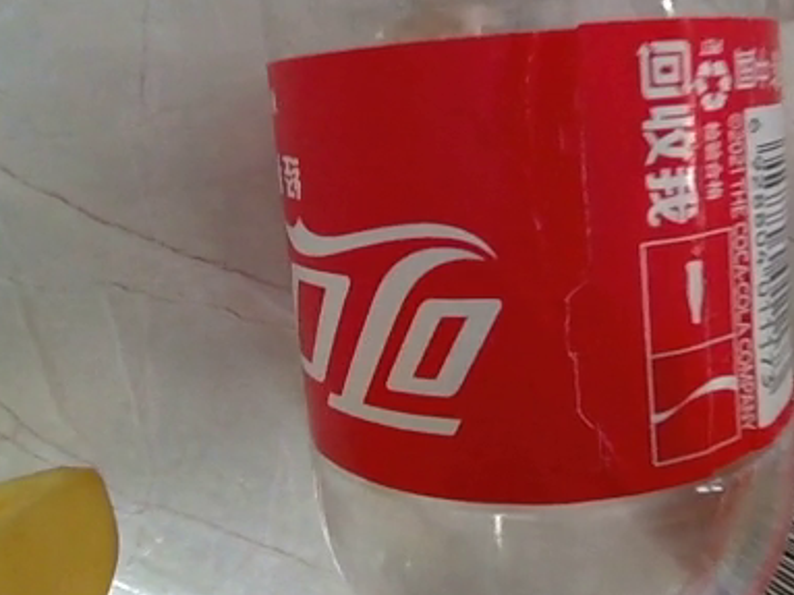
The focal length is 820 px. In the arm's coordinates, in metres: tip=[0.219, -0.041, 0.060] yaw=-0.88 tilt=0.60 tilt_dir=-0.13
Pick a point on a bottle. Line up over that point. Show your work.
Bottle: pixel (523, 282)
Going straight down, the gripper lands at: (373, 409)
Offset right in the picture ≈ -0.003 m
Offset up in the picture ≈ 0.029 m
Picture right, in the arm's axes = (cos(yaw), sin(yaw)) = (cos(-0.88), sin(-0.88)) = (0.637, -0.771)
Picture up, in the arm's axes = (-sin(yaw), cos(yaw)) = (0.771, 0.637)
Move = offset right × picture right + offset up × picture up = -0.003 × (0.637, -0.771) + 0.029 × (0.771, 0.637) = (0.020, 0.021) m
New position = tip + move = (0.219, -0.041) + (0.020, 0.021) = (0.239, -0.020) m
Length of the move = √(0.020² + 0.021²) = 0.029 m
Already lined up (within 0.02 m)? 0.029 ≥ 0.02, so no
